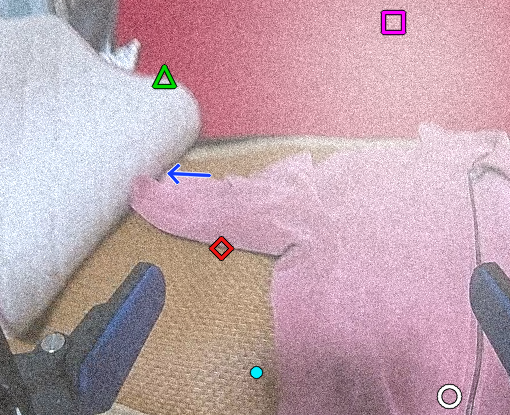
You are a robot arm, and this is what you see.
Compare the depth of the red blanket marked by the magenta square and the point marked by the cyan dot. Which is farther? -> I think the red blanket marked by the magenta square.
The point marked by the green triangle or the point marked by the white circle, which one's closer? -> The point marked by the white circle is nearer the lens.
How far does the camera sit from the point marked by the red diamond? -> I'd say 48.3 centimetres.
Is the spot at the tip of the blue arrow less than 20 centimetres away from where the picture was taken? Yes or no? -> no
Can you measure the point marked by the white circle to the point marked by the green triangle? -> Around 82.3 centimetres.
